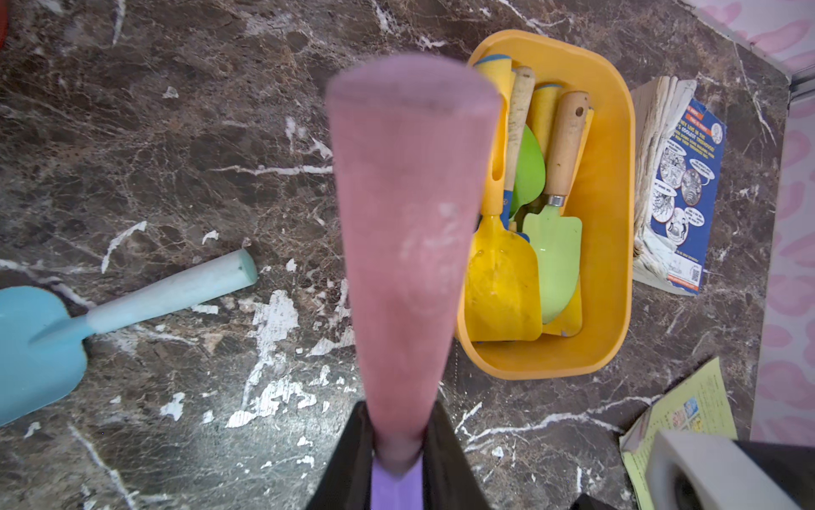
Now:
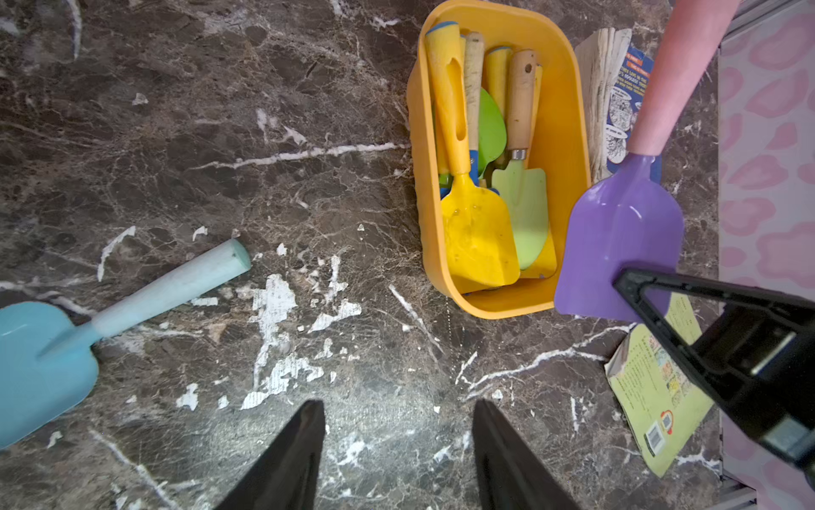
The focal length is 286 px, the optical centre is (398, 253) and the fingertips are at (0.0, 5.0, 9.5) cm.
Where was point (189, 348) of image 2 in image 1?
[182, 355]
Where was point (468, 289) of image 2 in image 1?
[481, 337]
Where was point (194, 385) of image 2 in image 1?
[181, 394]
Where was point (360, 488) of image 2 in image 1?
out of view
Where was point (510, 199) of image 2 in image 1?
[541, 246]
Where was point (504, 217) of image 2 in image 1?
[532, 267]
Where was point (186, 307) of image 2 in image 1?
[185, 312]
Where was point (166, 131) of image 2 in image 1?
[192, 128]
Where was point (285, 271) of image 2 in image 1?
[292, 288]
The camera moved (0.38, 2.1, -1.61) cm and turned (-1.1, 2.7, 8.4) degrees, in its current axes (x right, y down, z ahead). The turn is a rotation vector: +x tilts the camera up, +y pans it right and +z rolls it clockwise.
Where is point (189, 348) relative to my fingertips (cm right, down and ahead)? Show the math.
In image 1: (182, 355)
Lens distortion: small
With the camera's turn undone = (182, 355) rotated by (1.1, -2.7, -8.4) degrees = (180, 385)
Disparity in y = 385 - 348 = 37 px
Pixels from centre = 385 - 253 = 132 px
Depth = (focal length · move down - pixels from centre · move ahead) / disparity = (286 · 2.1 - 132 · (-1.61)) / 37 = (600.6 - (-212.52)) / 37 = 813.12 / 37 = 22.0 cm
Right of the camera ≈ -16.0 cm
Down from the camera ≈ 6.8 cm
From the fingertips = (right, down, depth) - fingertips = (-16.0, 6.8, 22.0) - (0.0, 5.0, 9.5) = (-16.0, 1.8, 12.5) cm
Between the fingers? no
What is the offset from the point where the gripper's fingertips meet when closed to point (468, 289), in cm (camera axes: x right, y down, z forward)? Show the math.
In image 1: (481, 337)
Lens distortion: small, but non-square pixels can throw off triangulation
Estimated depth ≈ 26.5 cm
Right of the camera ≈ 6.5 cm
Down from the camera ≈ 3.1 cm
From the fingertips = (right, down, depth) - fingertips = (6.5, 3.1, 26.5) - (0.0, 5.0, 9.5) = (6.5, -1.9, 17.0) cm
Between the fingers? no
